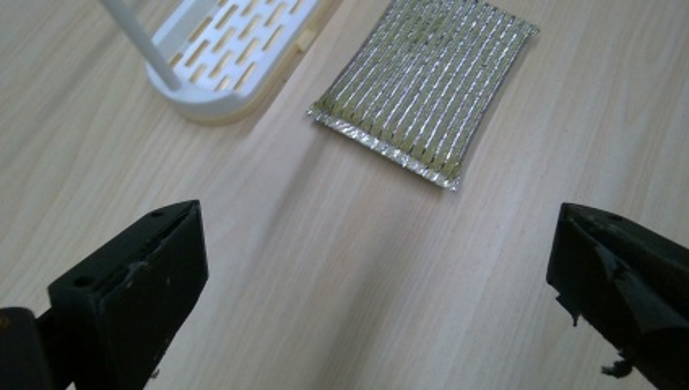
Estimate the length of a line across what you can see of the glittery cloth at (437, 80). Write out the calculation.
Physical size: about 8.5 cm
Edges: (366, 44), (486, 105)
Apparent size = sqrt((486 - 366)^2 + (105 - 44)^2) = 135 px
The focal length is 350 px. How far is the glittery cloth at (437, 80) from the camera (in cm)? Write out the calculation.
Distance = focal length * physical size / apparent size = 350 * 8.5 / 135 = 22.0 cm
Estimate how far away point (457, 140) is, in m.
0.201
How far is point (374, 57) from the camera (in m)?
0.225
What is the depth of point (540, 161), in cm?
20.8
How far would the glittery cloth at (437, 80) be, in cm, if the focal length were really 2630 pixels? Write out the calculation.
Distance = focal length * physical size / apparent size = 2630 * 8.5 / 135 = 165.6 cm
